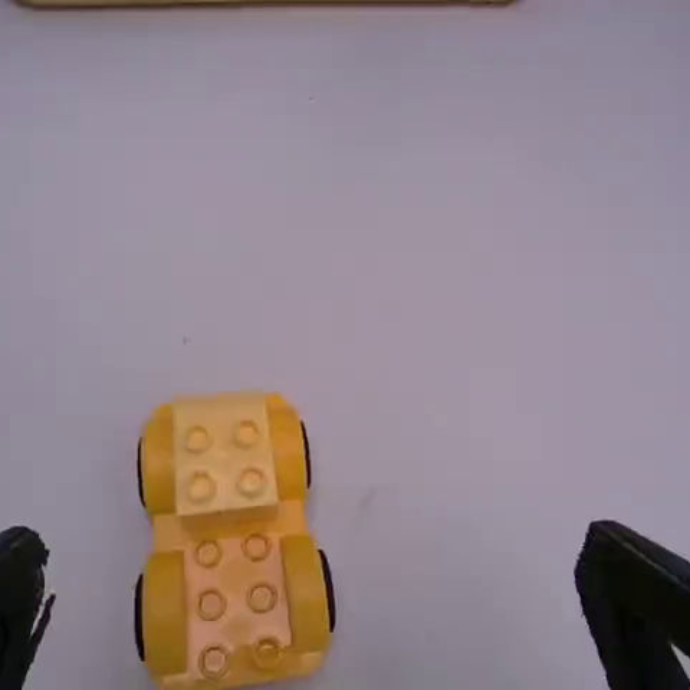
The left-right offset of the pale block with respect to the end effector is 2.9 cm left.
The fingertips would draw even with the pale block after a forward move of 8.0 cm.
